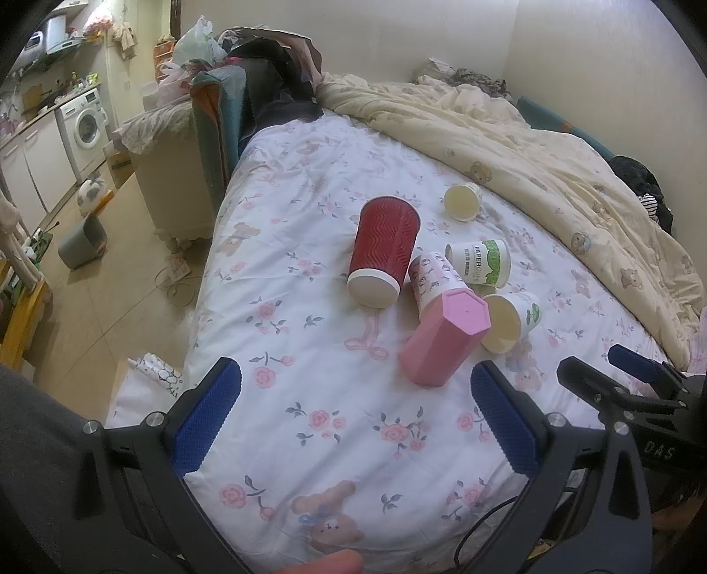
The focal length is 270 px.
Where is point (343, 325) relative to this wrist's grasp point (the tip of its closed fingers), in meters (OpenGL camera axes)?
(-0.013, -0.011, -0.166)

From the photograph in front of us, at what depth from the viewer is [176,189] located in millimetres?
704

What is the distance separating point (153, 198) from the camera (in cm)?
71.7

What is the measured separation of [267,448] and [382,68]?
1775mm

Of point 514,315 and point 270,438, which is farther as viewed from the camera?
point 514,315

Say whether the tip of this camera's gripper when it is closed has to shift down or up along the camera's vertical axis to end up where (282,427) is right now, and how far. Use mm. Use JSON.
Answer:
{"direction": "down", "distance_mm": 87}

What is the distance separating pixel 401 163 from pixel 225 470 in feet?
2.11

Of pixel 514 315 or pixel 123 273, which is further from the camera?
pixel 123 273

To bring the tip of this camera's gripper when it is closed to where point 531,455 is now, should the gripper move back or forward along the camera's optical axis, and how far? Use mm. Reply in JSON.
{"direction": "back", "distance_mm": 75}

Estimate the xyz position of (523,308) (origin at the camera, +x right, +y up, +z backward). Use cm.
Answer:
(19.1, -2.9, -26.7)

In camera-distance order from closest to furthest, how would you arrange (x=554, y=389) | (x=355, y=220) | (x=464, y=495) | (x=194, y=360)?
(x=464, y=495) → (x=194, y=360) → (x=554, y=389) → (x=355, y=220)

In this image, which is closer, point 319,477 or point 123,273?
point 319,477

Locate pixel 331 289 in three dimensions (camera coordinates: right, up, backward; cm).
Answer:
(-2.8, -0.7, -32.8)

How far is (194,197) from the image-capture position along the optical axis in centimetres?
74.4

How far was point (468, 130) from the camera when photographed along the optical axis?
61.8 centimetres

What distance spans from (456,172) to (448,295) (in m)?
0.50

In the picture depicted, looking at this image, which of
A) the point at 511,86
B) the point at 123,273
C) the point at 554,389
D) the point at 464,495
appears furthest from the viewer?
the point at 511,86

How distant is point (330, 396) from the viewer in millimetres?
237

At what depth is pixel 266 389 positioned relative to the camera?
0.22 metres

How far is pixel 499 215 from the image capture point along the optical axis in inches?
19.33

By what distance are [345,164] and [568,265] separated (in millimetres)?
505

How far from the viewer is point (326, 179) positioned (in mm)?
472

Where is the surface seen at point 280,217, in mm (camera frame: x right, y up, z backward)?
(-110, 98, -384)

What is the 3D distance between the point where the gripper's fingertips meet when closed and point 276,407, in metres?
0.13

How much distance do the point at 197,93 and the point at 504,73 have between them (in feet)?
6.14

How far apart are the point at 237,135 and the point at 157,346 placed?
0.69 m

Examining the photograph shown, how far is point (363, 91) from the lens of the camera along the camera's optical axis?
0.78 metres
